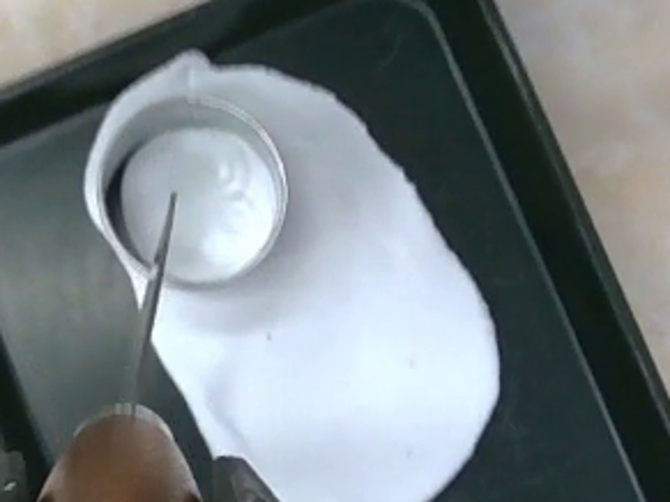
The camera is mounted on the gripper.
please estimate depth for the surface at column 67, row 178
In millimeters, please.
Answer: 392 millimeters.
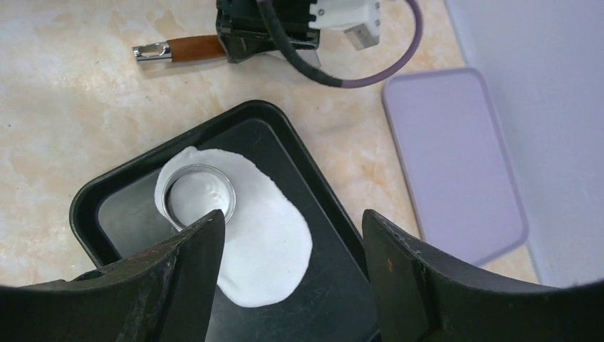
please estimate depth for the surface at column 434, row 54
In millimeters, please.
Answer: 507 millimeters.
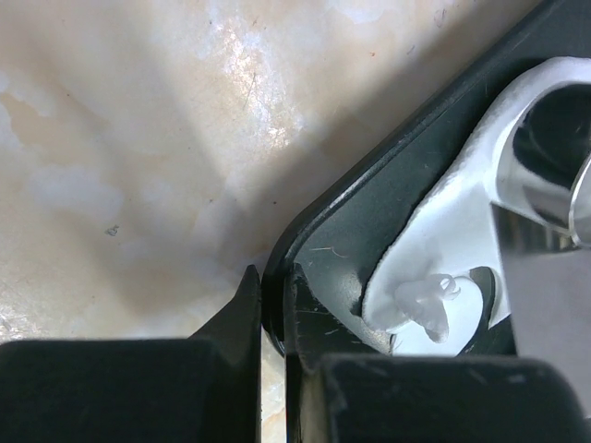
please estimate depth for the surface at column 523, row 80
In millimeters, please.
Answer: 179 millimeters.
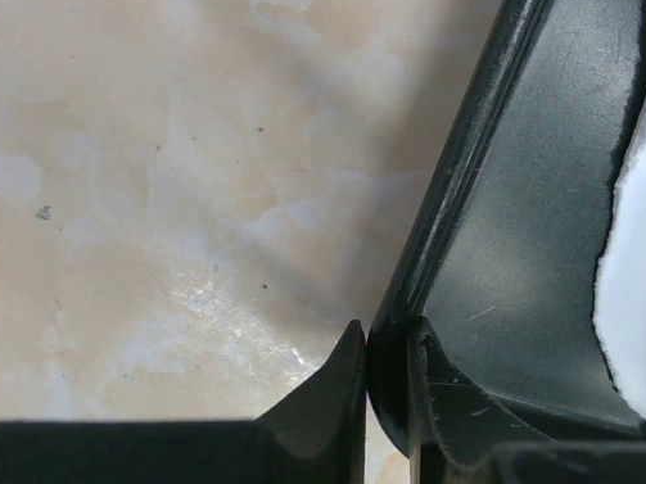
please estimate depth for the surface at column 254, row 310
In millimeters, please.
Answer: 153 millimeters.
